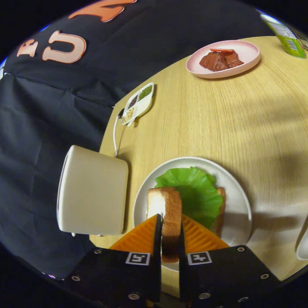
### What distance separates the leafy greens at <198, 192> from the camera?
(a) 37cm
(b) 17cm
b

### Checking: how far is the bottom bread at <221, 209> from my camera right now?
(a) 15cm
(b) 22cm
a

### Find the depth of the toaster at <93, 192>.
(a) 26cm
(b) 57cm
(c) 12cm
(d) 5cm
a

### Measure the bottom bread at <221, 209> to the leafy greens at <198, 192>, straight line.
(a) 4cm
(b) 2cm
a

